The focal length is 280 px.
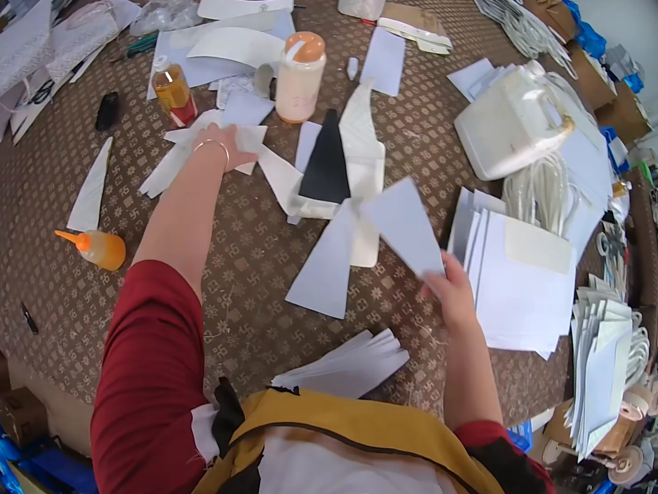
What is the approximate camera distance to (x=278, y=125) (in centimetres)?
54.8

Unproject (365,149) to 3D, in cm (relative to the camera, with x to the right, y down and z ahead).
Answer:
(7.7, -20.7, 56.6)

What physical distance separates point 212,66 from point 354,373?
2.447 feet

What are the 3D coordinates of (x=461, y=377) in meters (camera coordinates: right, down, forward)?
(0.198, 0.199, 0.356)

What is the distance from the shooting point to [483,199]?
571 millimetres

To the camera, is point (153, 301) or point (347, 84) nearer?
point (153, 301)

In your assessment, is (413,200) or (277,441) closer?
(277,441)

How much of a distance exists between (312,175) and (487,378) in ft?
1.555

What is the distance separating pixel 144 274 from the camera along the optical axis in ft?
0.729

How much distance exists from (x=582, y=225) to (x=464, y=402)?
761mm

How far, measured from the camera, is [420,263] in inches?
17.88

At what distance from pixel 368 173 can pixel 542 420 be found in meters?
1.981

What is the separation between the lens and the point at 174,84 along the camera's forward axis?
0.393 m

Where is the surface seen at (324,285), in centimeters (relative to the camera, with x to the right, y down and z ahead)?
(-0.9, 6.9, 50.6)

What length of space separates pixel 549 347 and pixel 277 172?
82.7cm

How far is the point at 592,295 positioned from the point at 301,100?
0.996 metres

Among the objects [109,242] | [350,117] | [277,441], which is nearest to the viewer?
[277,441]

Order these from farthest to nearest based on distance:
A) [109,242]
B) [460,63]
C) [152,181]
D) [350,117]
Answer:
[460,63] > [350,117] > [152,181] > [109,242]

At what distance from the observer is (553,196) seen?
560 mm

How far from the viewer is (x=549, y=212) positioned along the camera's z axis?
57.1 centimetres

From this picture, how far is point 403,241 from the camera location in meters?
0.474

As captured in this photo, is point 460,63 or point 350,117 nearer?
point 350,117

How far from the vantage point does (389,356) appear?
0.470 meters
